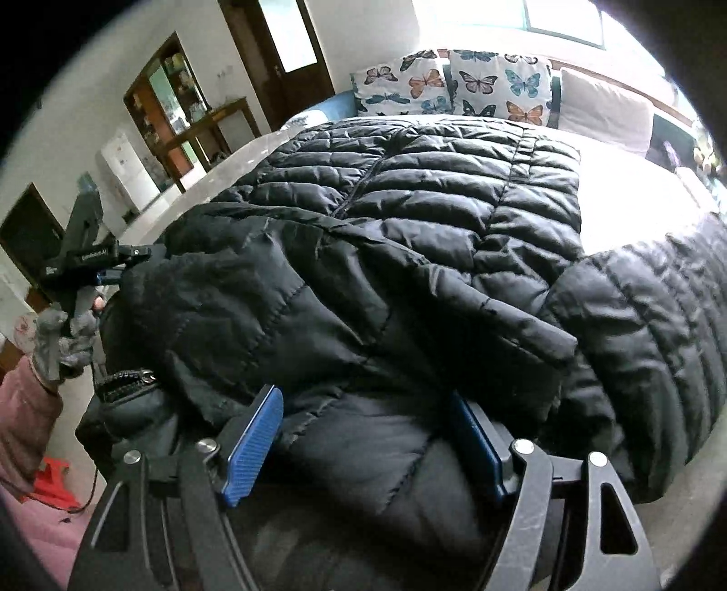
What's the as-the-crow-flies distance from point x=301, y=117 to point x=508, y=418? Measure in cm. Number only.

142.6

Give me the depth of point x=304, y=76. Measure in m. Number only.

1.450

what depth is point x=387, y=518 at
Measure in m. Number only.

0.081

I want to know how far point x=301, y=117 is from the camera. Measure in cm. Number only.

108.1

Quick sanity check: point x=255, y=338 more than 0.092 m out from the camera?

yes

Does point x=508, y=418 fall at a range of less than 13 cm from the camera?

yes

